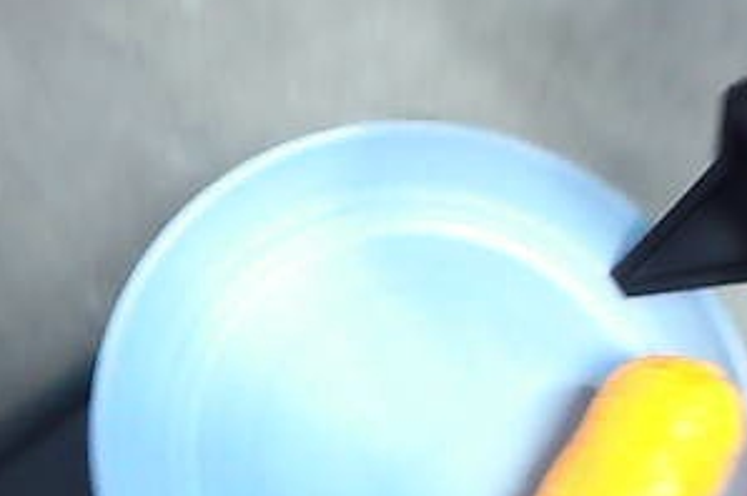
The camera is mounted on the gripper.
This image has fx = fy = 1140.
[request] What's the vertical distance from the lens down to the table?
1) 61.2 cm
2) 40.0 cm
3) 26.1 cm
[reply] 2
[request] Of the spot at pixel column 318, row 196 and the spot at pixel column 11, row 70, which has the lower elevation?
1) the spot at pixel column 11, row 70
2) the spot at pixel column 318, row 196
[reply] 1
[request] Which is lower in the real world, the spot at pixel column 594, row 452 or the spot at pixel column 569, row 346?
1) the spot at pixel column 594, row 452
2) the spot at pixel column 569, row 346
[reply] 2
